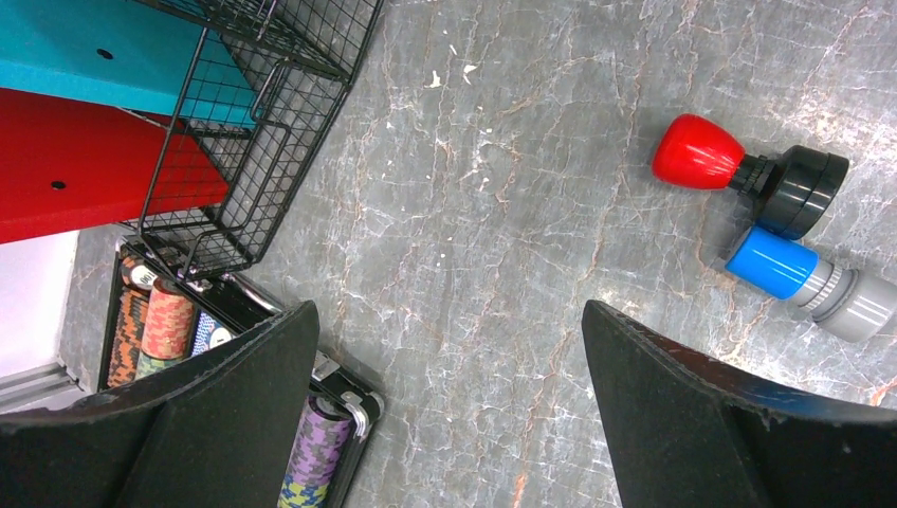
Prompt: Suppose the image is a map with north at the bottom. Is the blue stamp at column 777, row 262 north of the red stamp at column 698, row 153?
Response: Yes.

Prompt: Scanning the photo from its left edge to its right, does the centre come after or before the red stamp at column 698, row 153?
Response: Before.

Prompt: Would the red stamp at column 698, row 153 survive a crop that discards the left half of the image?
Response: Yes.

Prompt: Calling sorted(objects, key=lambda o: o.y) on pixel coordinates with y pointing down, which is first, the red stamp at column 698, row 153 or the blue stamp at column 777, row 262?
Response: The red stamp.

Prompt: If the blue stamp at column 777, row 262 slid a bit leftward in the camera's view, would the room between it and the gripper become smaller or larger?
Response: Smaller.

